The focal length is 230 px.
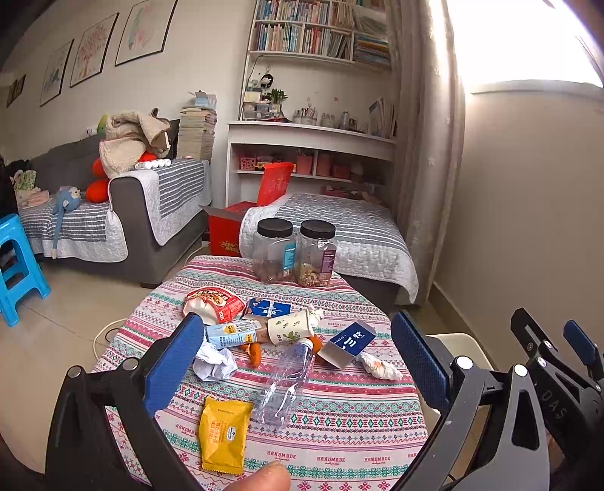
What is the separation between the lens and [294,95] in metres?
1.320

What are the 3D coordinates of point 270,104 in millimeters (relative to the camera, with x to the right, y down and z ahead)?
(-175, -942, 1292)

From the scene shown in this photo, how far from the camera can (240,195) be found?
154.8cm

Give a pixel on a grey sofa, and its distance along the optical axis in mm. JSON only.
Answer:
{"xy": [125, 211], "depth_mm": 741}

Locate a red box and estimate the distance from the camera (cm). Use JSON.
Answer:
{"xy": [230, 230], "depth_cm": 105.1}

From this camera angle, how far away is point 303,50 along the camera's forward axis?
3.504 ft

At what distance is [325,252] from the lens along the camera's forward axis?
600 millimetres

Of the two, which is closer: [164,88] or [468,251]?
[468,251]

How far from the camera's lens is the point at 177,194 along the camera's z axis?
0.984 metres

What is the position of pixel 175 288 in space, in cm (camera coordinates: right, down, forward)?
(-32.8, 10.3, 55.8)

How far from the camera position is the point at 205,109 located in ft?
3.710

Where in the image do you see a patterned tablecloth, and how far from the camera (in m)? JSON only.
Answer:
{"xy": [339, 422], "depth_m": 0.289}

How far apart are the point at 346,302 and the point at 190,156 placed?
1.151 m

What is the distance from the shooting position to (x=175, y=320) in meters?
0.450

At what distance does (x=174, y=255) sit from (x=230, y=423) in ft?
3.168

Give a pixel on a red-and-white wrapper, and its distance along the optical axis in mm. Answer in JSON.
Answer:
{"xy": [214, 304], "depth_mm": 447}

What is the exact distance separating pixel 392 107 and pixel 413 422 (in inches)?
61.25

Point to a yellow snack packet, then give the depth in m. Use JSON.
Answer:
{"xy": [223, 434], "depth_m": 0.245}

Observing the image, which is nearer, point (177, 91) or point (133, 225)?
point (133, 225)

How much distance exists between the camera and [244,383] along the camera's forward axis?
1.138ft

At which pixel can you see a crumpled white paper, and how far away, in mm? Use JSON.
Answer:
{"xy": [214, 362], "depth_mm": 317}

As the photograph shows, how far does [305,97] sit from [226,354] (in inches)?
61.54

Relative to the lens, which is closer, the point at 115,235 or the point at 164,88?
the point at 115,235
